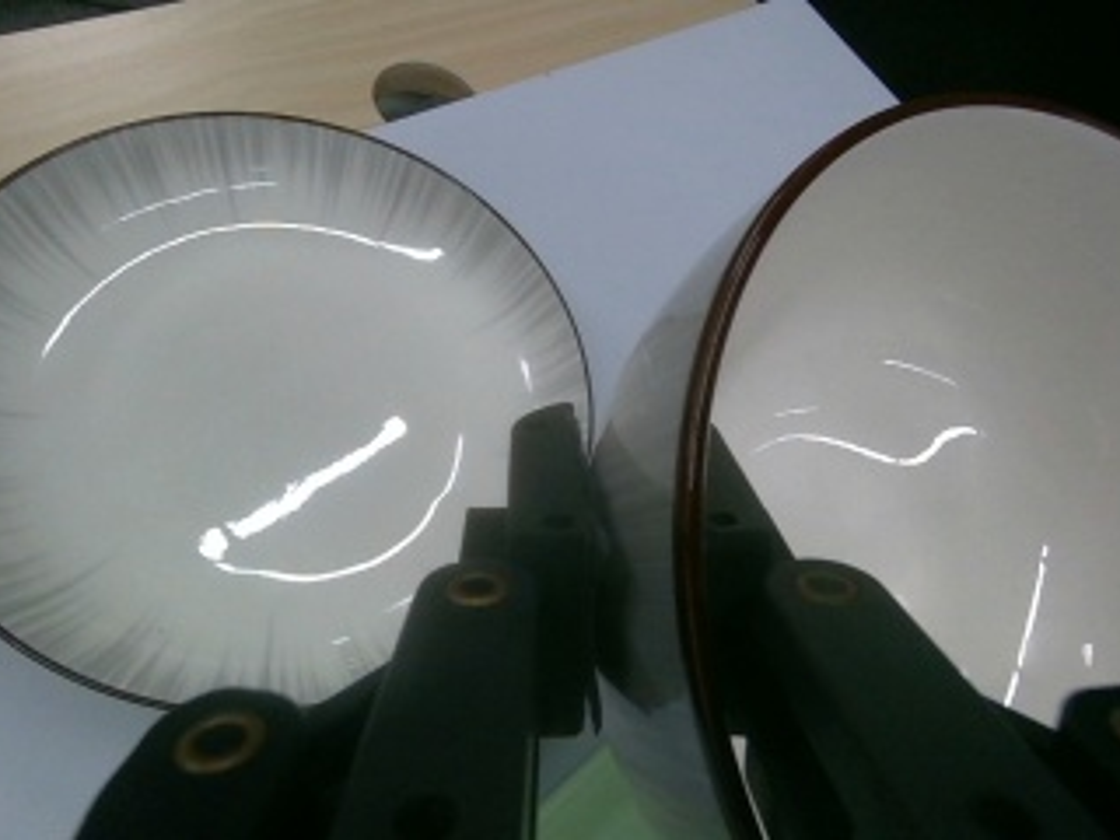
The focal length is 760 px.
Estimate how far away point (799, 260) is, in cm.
10.6
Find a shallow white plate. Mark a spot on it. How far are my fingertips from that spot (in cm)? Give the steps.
Where the fingertips would meet: at (600, 470), depth ≈ 11.4 cm
Shallow white plate: at (232, 337), depth ≈ 23.4 cm
Forward = object depth − fingertip depth = 23.4 − 11.4 = 12.0 cm
Right of the fingertips ≈ -10.3 cm
Down from the fingertips ≈ -3.3 cm
Distance = √(forward² + right² + down²) = √(12.0² + (-10.3)² + (-3.3)²) = 16.2 cm
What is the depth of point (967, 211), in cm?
9.9
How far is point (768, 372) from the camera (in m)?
0.124
